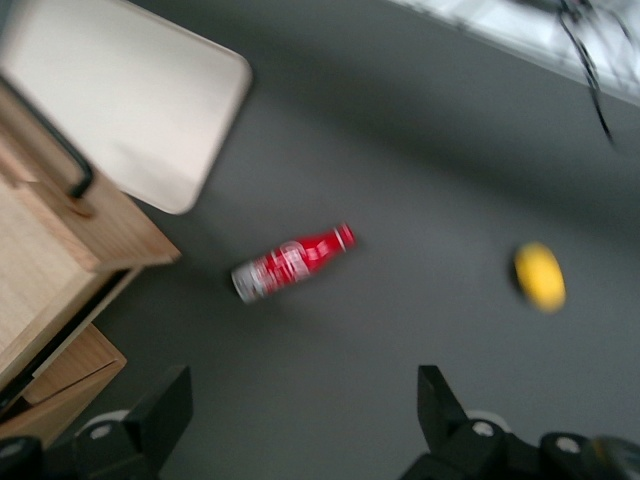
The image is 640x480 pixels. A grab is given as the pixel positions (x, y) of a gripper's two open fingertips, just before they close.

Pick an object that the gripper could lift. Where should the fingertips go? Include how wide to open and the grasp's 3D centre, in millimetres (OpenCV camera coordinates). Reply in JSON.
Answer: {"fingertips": [[508, 287], [566, 266]], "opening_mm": 88, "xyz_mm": [314, 54, 565]}

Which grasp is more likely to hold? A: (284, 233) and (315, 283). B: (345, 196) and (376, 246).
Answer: A

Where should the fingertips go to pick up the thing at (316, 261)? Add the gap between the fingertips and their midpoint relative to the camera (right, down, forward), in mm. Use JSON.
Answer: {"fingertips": [[284, 239], [304, 282]], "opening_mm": 72, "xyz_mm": [-46, 31, 584]}

